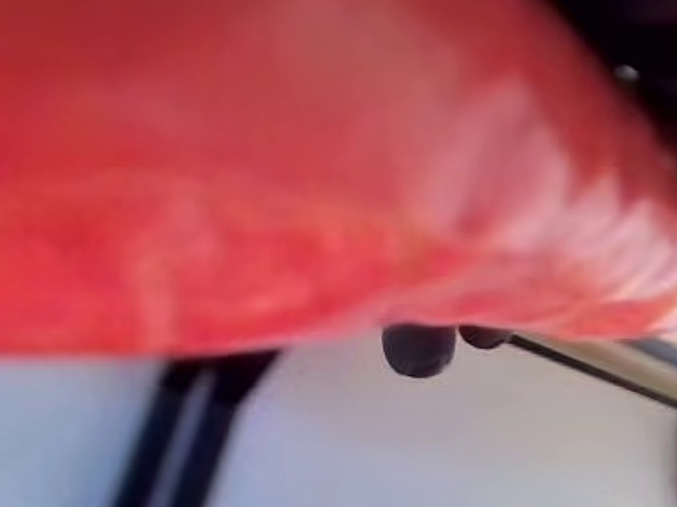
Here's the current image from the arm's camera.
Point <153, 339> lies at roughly 2 inches from the camera.
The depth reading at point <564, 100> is 3 inches.
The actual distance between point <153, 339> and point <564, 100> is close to 2 inches.
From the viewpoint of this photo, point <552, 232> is 3 inches away.
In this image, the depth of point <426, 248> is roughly 3 inches.
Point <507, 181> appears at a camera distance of 3 inches.
